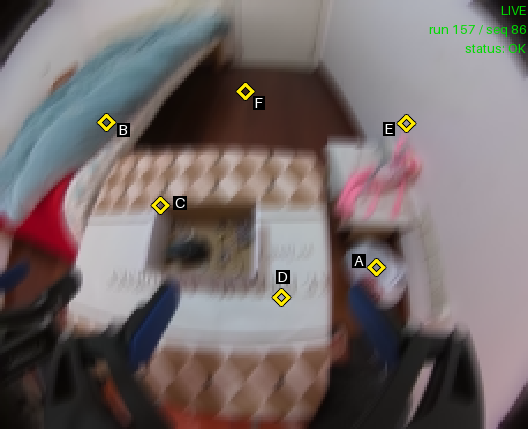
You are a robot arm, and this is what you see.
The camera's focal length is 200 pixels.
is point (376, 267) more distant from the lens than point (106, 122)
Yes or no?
Yes.

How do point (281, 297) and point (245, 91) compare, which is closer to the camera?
Point (281, 297).

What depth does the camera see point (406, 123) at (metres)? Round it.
0.65m.

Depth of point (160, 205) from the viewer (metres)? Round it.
0.34m.

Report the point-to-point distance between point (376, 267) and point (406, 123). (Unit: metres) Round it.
0.65m.

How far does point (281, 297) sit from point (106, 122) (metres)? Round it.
0.69m.

